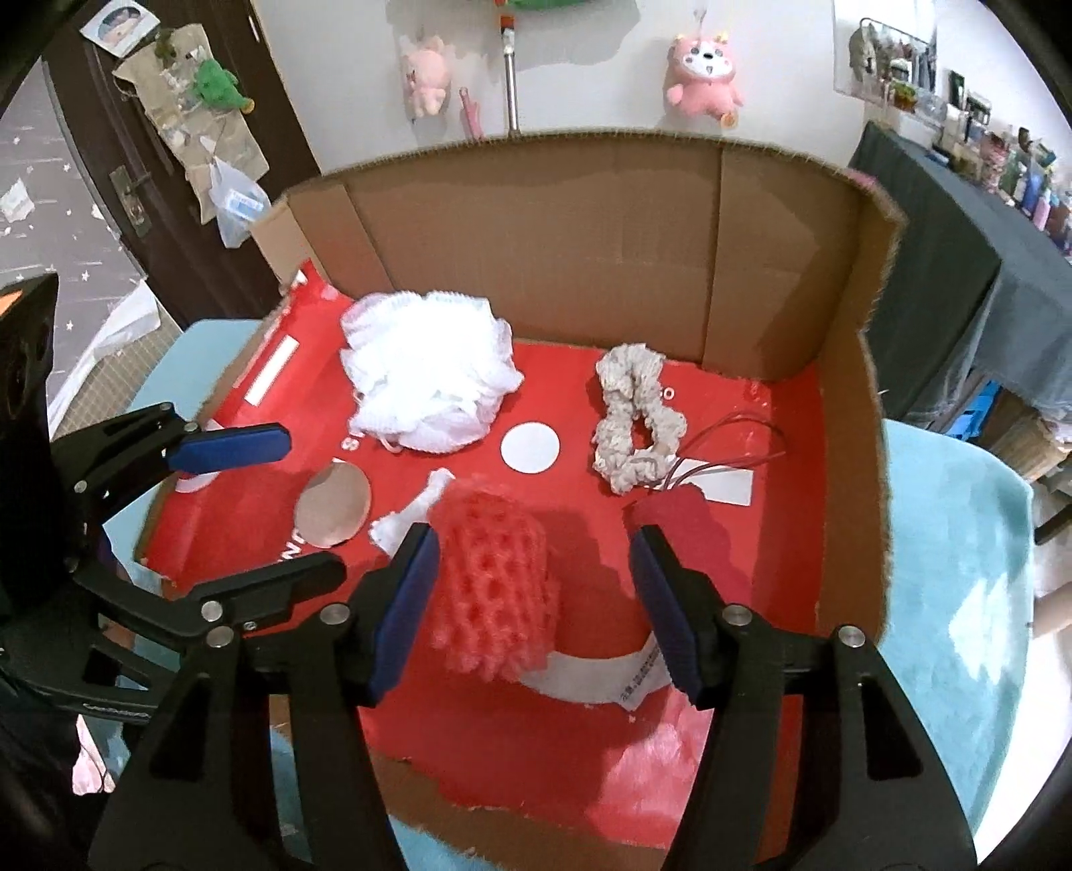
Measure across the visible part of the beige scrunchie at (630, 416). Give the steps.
Physical span ≈ 4.3 cm
Edges: (602, 418), (686, 421)
Span in pixels = √((686 − 602)² + (421 − 418)²) = 84 px
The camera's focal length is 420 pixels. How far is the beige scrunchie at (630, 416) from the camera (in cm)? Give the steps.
Depth = focal length × physical span ÷ span in pixels = 420 × 4.3 ÷ 84 = 21.5 cm
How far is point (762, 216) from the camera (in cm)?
14.4
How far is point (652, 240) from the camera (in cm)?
17.9
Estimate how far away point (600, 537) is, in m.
0.192
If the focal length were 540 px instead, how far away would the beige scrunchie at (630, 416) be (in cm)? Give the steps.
Depth = focal length × physical span ÷ span in pixels = 540 × 4.3 ÷ 84 = 27.6 cm
